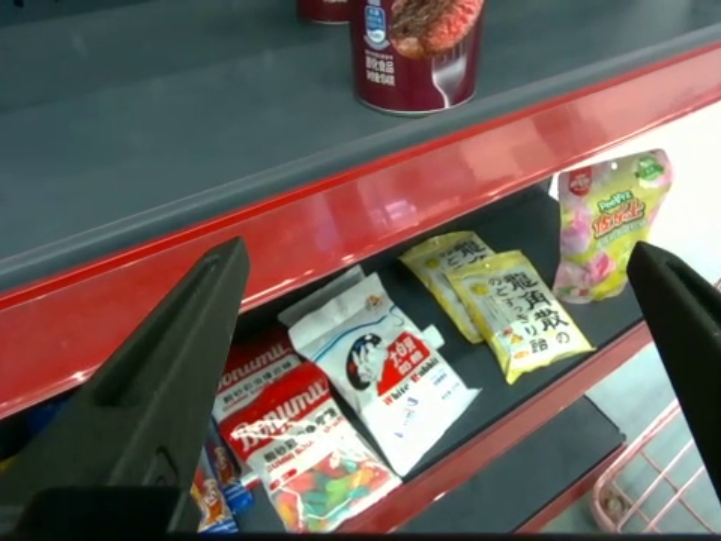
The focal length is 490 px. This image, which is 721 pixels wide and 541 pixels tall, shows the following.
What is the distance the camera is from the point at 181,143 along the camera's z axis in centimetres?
24.5

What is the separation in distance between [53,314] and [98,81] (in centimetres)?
18.1

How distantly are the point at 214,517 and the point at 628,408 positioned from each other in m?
0.861

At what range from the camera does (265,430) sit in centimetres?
54.0

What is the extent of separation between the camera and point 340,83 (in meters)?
0.282

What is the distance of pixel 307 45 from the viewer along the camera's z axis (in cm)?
32.9

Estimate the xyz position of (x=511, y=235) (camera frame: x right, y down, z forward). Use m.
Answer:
(0.247, -0.056, 0.782)

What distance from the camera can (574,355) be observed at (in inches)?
24.56

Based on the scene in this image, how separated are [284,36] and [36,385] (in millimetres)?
263

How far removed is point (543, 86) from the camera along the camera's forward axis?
25.9cm

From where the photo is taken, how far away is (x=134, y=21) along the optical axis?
0.382 m

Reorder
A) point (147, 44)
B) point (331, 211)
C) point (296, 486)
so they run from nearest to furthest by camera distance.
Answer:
point (331, 211) < point (147, 44) < point (296, 486)

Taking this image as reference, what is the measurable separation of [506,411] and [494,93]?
43.7 cm

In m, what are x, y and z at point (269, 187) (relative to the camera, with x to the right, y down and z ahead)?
(-0.037, -0.034, 0.207)

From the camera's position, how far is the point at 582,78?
267mm

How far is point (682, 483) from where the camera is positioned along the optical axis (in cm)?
90.5

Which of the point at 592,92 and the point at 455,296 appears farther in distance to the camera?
the point at 455,296

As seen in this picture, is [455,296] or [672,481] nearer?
[455,296]

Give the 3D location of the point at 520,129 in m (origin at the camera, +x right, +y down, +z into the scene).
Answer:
(0.084, -0.073, 0.253)

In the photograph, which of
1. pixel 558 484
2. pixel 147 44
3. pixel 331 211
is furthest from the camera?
pixel 558 484

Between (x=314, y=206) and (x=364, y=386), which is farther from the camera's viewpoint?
(x=364, y=386)

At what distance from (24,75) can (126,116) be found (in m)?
0.102

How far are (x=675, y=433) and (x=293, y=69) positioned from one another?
106.9 centimetres
